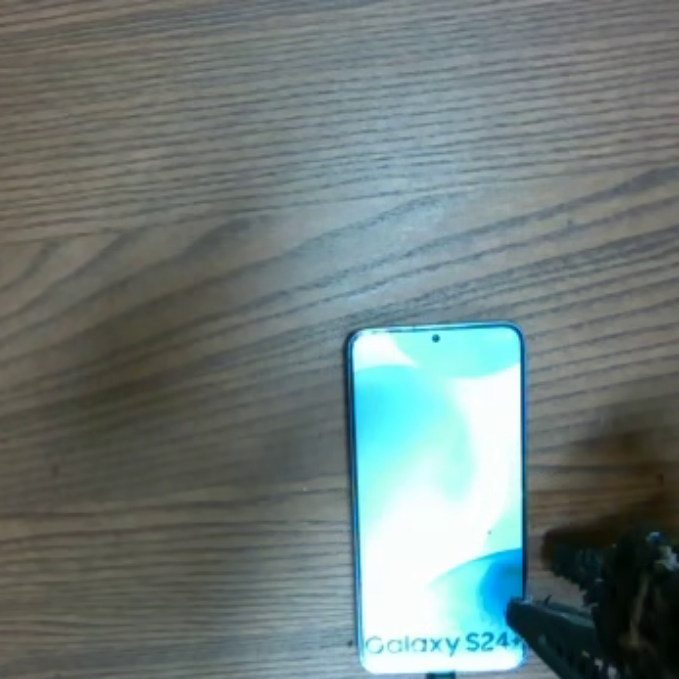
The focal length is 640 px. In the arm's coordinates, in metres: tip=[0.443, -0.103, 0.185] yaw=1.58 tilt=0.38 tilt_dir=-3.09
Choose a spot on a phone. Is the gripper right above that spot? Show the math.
Phone: at (437, 374)
Going straight down, the gripper lands at: (263, 395)
Error right in the picture ≈ 0.074 m
Error up in the picture ≈ 0.011 m
Picture right, in the arm's axes = (cos(yaw), sin(yaw)) = (cos(1.58), sin(1.58)) = (-0.009, 1.000)
Picture up, in the arm's axes = (-sin(yaw), cos(yaw)) = (-1.000, -0.009)
Move = error right · picture right + error up · picture up = 0.074 · (-0.009, 1.000) + 0.011 · (-1.000, -0.009) = (-0.012, 0.074) m
Target = tip + move = (0.443, -0.103) + (-0.012, 0.074) = (0.431, -0.029) m
Distance to move = √((-0.012)² + 0.074²) = 0.075 m
Lined up (within 0.02 m)? 0.075 ≥ 0.02, so no
